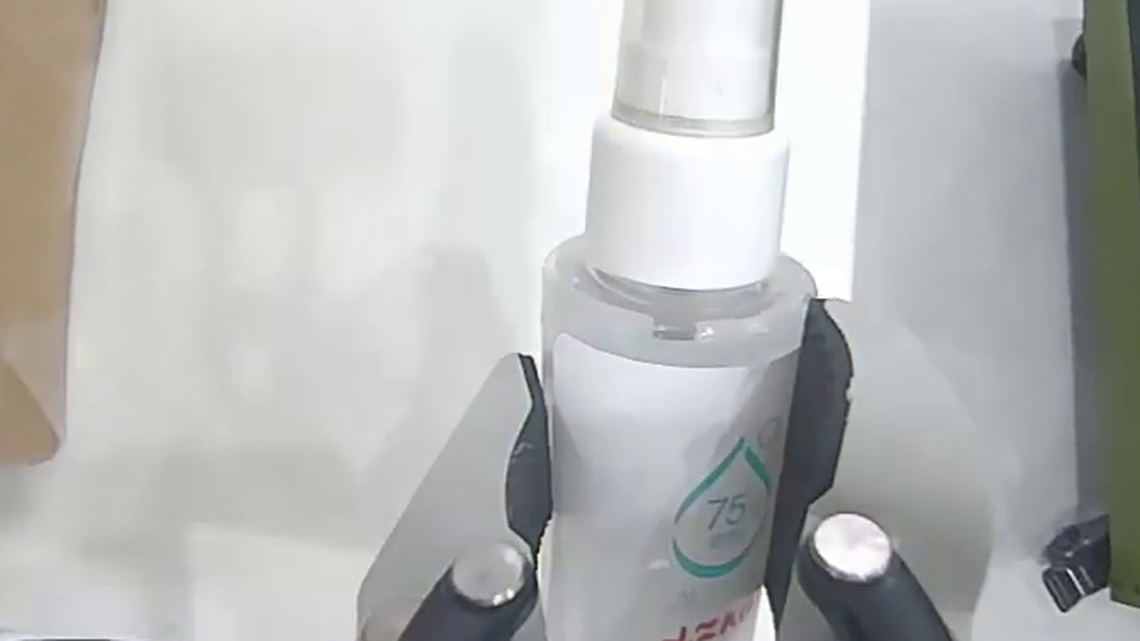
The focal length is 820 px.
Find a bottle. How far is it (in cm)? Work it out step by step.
Location: (674, 309)
Endpoints: (542, 305), (797, 346)
Span in pixels = √((797 − 542)² + (346 − 305)²) = 258 px
Actual span ≈ 3.6 cm
Depth = focal length × actual span / span in pixels = 820 × 3.6 / 258 = 11.4 cm
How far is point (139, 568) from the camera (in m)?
0.236
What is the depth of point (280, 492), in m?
0.241
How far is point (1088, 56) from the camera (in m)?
0.845
